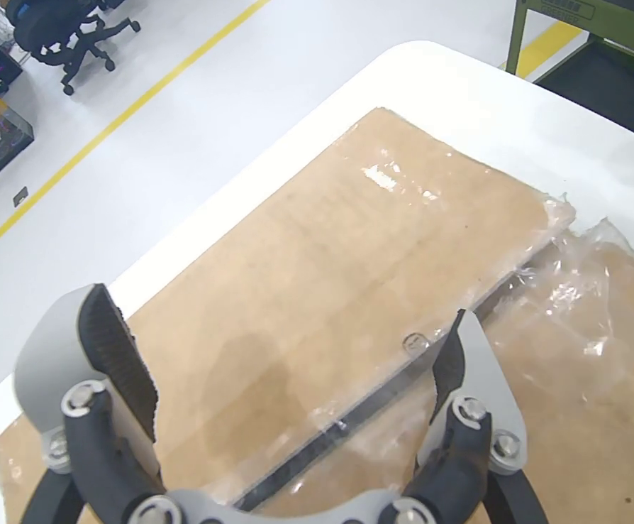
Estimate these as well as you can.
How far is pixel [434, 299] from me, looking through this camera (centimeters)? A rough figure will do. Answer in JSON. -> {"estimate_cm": 15}
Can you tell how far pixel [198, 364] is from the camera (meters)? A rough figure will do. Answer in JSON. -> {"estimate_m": 0.16}
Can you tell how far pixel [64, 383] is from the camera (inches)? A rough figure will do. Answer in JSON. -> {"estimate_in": 3}
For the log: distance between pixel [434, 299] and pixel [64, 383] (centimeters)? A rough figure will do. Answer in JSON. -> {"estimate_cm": 13}
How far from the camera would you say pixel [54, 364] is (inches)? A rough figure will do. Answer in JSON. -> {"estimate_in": 3}
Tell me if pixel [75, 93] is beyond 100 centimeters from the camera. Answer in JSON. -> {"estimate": true}
